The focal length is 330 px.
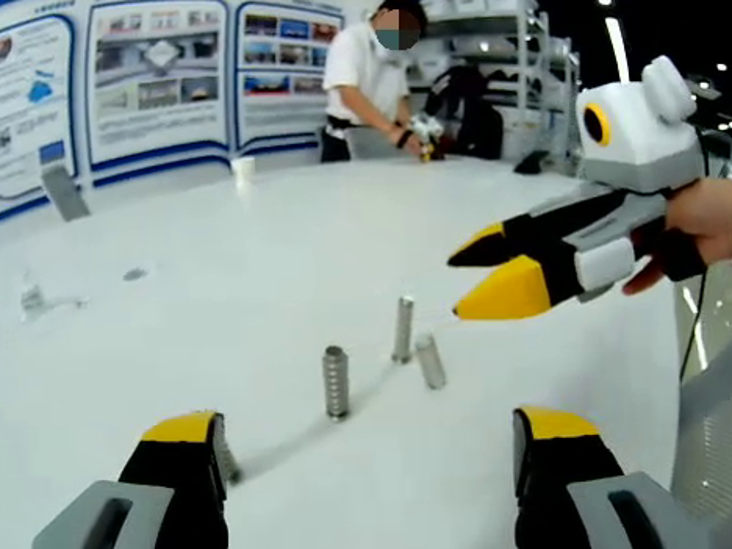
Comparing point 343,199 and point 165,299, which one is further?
point 343,199

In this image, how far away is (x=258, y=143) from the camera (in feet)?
7.161

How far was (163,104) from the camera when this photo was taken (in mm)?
1577

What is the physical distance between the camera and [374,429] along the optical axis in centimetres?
20.5

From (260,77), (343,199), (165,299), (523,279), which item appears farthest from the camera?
(260,77)

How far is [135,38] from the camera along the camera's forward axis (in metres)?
1.233

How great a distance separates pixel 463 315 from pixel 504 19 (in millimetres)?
2462

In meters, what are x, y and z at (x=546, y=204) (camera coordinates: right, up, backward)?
(0.131, 0.049, -0.210)

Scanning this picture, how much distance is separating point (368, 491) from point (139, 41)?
2313 mm

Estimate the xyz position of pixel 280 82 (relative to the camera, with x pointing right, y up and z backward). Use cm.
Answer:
(-62.8, 140.8, -208.7)

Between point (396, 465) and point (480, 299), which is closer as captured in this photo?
point (480, 299)

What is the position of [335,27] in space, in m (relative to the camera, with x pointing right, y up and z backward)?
(-0.249, 2.037, -2.181)

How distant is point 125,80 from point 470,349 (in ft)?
7.227

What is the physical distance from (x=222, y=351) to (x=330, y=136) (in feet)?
4.667

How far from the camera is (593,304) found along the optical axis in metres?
0.337

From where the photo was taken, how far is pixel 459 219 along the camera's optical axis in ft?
2.048

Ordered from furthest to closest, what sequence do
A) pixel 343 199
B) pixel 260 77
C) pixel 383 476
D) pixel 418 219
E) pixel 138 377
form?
1. pixel 260 77
2. pixel 343 199
3. pixel 418 219
4. pixel 138 377
5. pixel 383 476

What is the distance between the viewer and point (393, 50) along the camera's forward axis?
1.301 m

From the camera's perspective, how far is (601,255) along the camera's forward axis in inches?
5.21

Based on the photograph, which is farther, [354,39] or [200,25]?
[200,25]

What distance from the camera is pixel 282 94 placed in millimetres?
2147

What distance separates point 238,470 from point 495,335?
0.807 feet

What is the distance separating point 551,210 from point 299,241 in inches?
15.35
